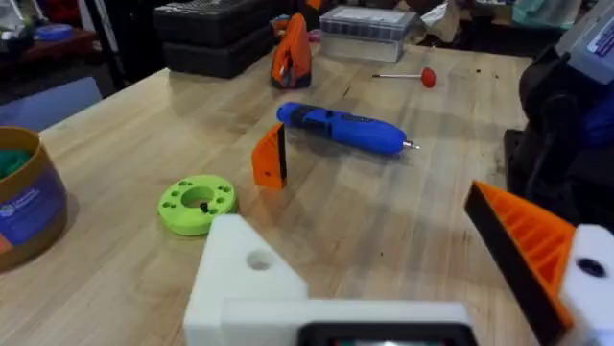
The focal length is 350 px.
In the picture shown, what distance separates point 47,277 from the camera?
0.343 meters

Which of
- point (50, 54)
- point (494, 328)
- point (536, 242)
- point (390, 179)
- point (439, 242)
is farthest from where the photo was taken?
point (50, 54)

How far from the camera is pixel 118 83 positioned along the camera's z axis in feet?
7.413

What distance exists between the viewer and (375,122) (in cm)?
49.1

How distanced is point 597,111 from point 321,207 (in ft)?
0.971

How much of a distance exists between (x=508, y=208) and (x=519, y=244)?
0.019m

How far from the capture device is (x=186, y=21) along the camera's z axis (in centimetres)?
68.5

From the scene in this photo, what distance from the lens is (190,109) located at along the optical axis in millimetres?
623

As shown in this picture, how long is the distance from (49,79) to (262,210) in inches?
66.99

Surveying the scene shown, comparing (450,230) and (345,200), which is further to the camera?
(345,200)

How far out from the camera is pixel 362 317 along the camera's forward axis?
0.098 m

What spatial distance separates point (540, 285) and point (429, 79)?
2.005 feet

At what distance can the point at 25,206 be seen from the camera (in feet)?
1.086

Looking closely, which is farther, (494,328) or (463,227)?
(463,227)

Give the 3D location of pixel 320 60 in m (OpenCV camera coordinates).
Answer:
(0.039, -0.272, 0.817)

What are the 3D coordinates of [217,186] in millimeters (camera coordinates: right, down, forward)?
(-104, 12, 418)

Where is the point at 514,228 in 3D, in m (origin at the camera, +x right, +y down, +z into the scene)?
(0.100, 0.025, 0.167)

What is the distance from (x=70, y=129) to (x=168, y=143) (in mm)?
181

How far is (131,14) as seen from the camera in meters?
2.069

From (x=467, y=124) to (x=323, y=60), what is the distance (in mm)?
378

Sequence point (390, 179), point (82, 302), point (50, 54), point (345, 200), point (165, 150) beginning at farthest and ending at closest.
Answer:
point (50, 54)
point (165, 150)
point (390, 179)
point (345, 200)
point (82, 302)

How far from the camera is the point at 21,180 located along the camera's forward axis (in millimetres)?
323

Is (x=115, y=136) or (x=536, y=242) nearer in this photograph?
(x=536, y=242)
